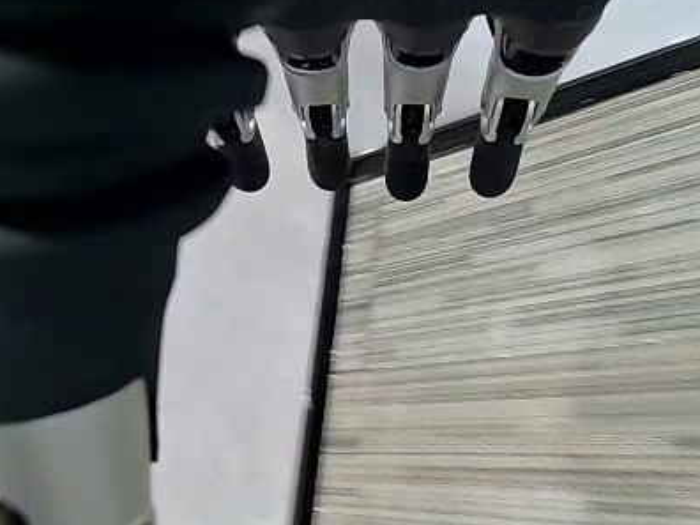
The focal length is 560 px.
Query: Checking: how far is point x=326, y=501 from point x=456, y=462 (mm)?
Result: 236 mm
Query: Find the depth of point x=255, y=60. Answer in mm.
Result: 69 mm
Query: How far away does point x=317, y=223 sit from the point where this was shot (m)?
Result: 1.010 m
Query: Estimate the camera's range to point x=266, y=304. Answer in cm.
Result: 86.1 cm
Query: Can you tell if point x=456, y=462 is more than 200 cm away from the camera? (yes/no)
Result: No
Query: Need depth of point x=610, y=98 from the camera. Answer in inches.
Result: 34.9 in
